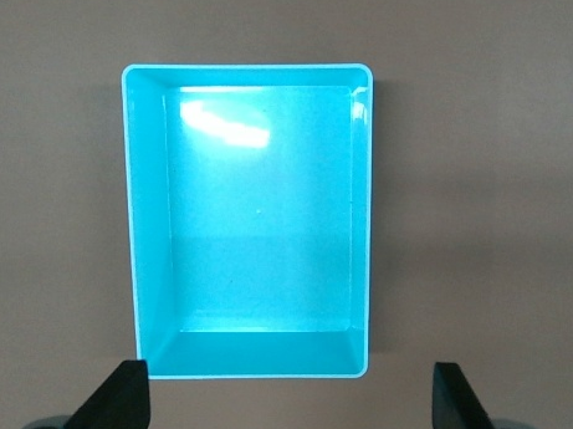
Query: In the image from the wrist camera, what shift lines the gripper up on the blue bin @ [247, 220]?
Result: 3.1 inches to the left, then 0.4 inches up
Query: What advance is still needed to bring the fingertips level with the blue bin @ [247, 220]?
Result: 16.6 inches
